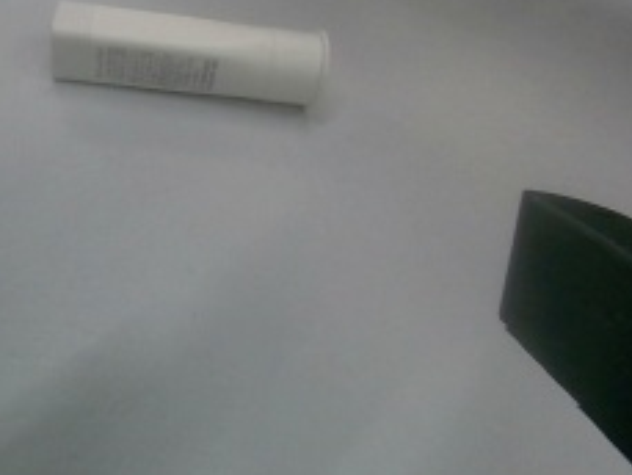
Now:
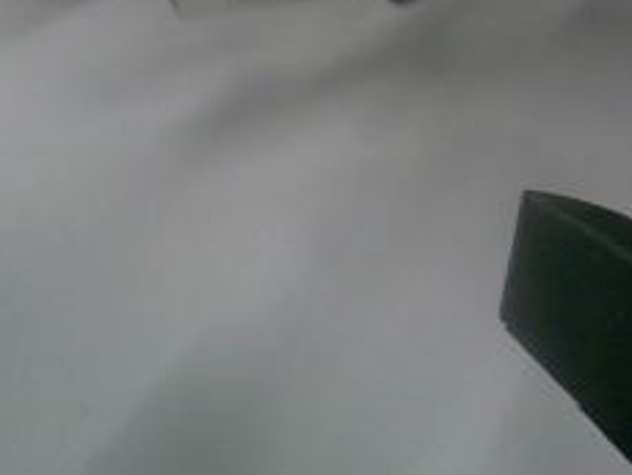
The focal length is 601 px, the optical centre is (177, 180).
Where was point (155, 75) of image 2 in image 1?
[260, 18]
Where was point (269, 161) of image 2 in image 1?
[361, 113]
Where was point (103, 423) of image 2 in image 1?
[211, 291]
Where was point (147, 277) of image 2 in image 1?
[252, 183]
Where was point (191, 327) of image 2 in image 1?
[291, 231]
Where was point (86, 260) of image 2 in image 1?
[197, 157]
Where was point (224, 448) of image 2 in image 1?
[318, 333]
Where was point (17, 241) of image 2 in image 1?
[133, 127]
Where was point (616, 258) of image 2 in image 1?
on the gripper
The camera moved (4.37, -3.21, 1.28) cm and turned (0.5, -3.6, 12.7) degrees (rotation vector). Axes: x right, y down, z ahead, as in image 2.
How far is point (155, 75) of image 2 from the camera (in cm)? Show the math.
Same point in image 1: (260, 18)
Lens distortion: small
With the camera's turn undone = (260, 18) rotated by (-0.5, 3.6, -12.7) degrees = (261, 4)
Shift in x = 261 - 155 = 106 px
Pixels from centre = 261 - 177 = 84 px
Depth = (focal length * move right - pixels from centre * move ahead) / shift = (601 * 4.37 - 84 * 1.28) / 106 = (2626.37 - 107.52) / 106 = 2518.85 / 106 = 23.8 cm
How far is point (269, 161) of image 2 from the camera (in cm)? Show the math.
Same point in image 1: (361, 113)
Lens distortion: small
With the camera's turn undone = (361, 113) rotated by (-0.5, 3.6, -12.7) degrees = (383, 73)
Shift in x = 383 - 269 = 114 px
Pixels from centre = 383 - 177 = 206 px
Depth = (focal length * move right - pixels from centre * move ahead) / shift = (601 * 4.37 - 206 * 1.28) / 114 = (2626.37 - 263.68) / 114 = 2362.69 / 114 = 20.7 cm
